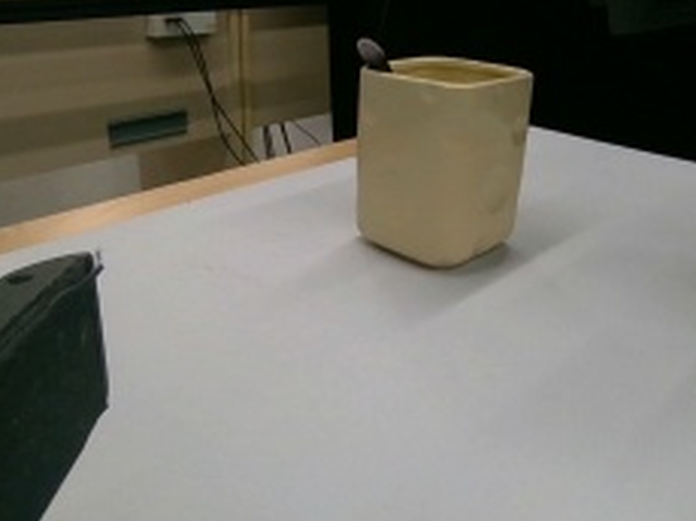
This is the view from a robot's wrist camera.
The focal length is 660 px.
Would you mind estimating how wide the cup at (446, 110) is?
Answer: Approx. 96 millimeters
